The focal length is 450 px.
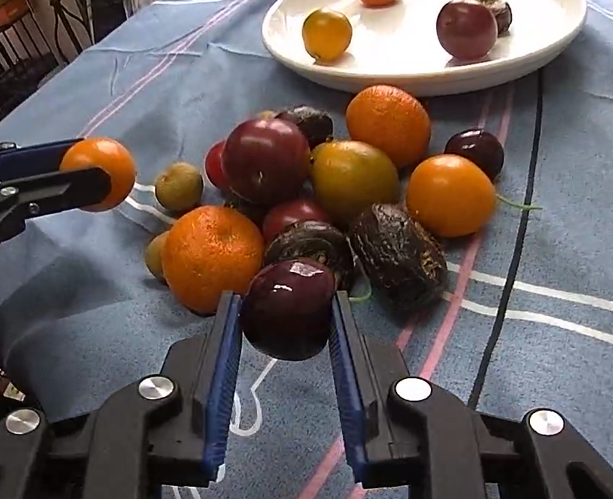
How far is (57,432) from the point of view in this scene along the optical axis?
7.2 centimetres

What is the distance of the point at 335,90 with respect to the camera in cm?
28.7

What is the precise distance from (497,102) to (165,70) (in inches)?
12.10

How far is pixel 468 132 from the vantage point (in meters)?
0.199

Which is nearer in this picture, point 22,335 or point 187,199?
point 22,335

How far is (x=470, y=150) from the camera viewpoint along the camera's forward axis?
19.5cm

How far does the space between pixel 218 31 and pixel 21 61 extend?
3.266 m

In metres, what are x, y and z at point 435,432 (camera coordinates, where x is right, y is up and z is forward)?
(0.022, -0.032, 0.071)

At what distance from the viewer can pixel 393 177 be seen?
192 mm

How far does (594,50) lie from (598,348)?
0.225 meters

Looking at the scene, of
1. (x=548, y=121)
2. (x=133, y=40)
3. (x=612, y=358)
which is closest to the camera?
(x=612, y=358)

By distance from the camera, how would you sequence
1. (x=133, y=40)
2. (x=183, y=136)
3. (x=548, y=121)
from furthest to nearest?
(x=133, y=40)
(x=183, y=136)
(x=548, y=121)

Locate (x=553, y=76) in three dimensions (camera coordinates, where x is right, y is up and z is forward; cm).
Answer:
(16.6, 10.9, 24.6)

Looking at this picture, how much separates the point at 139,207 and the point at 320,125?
0.123 meters

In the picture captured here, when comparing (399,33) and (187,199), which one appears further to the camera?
(399,33)

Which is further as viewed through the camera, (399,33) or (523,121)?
(399,33)

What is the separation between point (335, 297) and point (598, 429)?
100 millimetres

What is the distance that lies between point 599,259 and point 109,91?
0.435m

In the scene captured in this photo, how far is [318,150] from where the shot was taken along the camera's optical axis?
20.7 centimetres

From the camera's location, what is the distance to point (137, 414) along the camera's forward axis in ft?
0.240

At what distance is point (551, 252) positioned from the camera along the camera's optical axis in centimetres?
16.9

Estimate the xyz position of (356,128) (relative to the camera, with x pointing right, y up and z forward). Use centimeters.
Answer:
(2.4, 5.8, 20.8)

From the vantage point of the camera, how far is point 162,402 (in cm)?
7.7
